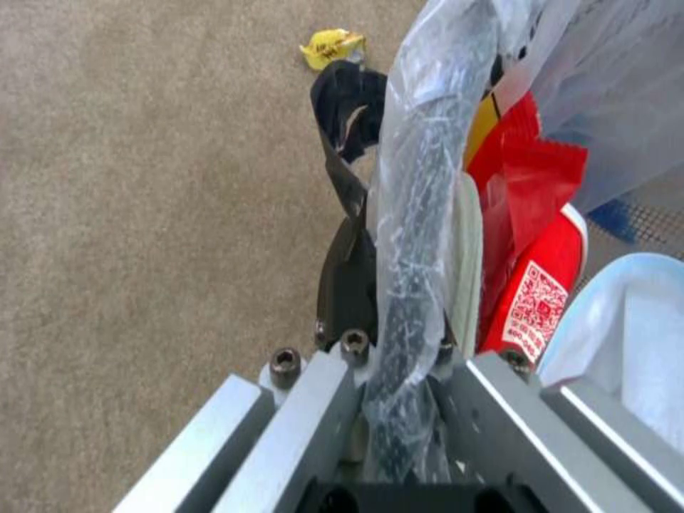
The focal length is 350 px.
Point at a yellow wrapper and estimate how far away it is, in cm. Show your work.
Position in the image: (328, 45)
Edge pixels: (302, 53), (365, 42)
Size in pixels = sqrt((365 - 302)^2 + (53 - 42)^2) = 64 px
Actual size: about 9.0 cm
Depth = focal length * actual size / size in pixels = 350 * 9.0 / 64 = 49.2 cm
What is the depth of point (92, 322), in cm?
33.8
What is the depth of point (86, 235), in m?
0.362
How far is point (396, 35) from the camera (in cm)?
57.6
